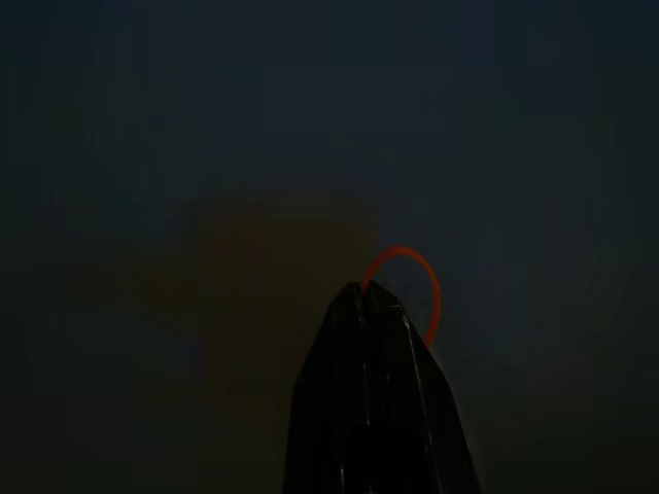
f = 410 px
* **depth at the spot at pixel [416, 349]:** 7.9 cm
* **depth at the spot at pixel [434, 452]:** 6.3 cm
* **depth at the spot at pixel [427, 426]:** 6.5 cm
